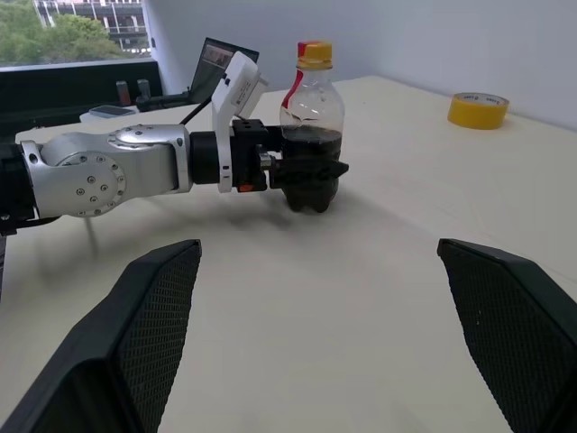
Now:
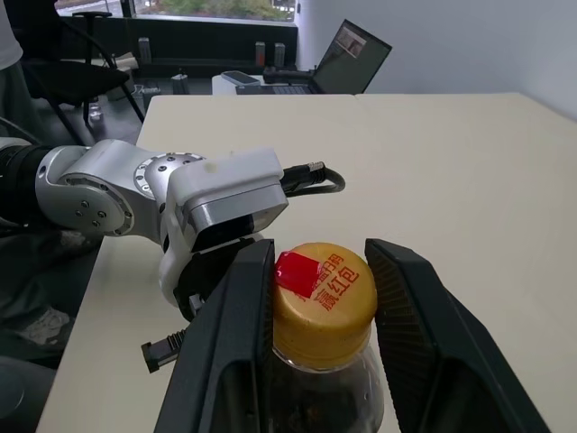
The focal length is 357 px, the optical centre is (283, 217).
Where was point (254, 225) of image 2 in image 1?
moved
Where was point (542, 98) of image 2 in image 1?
[392, 76]
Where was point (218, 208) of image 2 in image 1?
moved
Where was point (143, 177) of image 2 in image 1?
moved
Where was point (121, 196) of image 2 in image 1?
moved
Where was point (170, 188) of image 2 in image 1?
moved
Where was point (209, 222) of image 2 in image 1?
moved
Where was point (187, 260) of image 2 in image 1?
moved
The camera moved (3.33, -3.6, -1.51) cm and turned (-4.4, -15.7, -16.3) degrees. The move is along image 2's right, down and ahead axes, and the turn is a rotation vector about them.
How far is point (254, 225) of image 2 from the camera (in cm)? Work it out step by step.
In image 1: it moved, so can't triangulate
Depth by eye ≈ 15.7 cm
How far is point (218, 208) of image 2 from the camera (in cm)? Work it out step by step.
In image 1: it moved, so can't triangulate
Depth by eye ≈ 13.7 cm
